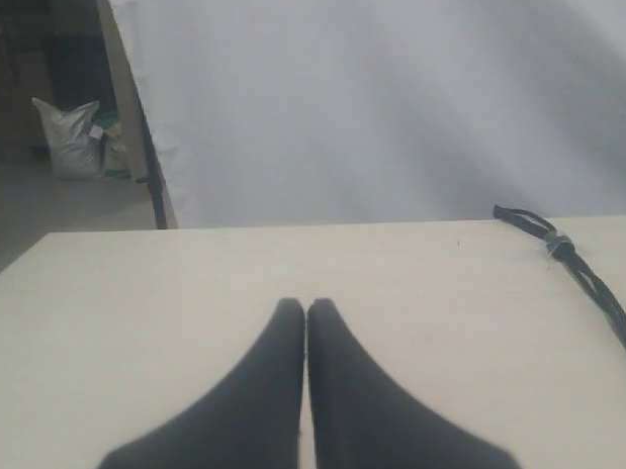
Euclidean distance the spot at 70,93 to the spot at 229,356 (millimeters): 2955
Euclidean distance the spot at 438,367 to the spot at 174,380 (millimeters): 226
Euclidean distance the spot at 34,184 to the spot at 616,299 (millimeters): 3056
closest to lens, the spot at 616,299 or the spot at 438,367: spot at 438,367
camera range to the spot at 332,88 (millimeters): 904
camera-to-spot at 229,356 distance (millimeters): 459
